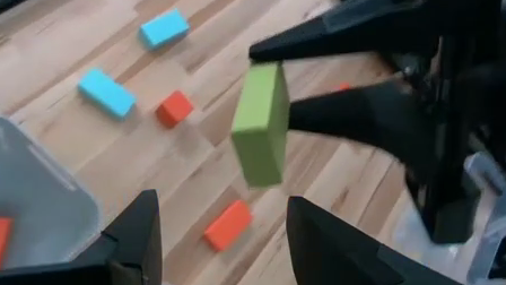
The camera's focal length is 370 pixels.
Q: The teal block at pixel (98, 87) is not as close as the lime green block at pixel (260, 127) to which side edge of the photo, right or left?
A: Right.
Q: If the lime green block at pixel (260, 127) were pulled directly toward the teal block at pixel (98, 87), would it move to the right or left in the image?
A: Left.
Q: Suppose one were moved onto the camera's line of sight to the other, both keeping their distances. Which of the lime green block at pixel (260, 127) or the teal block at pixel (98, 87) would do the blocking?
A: The lime green block.
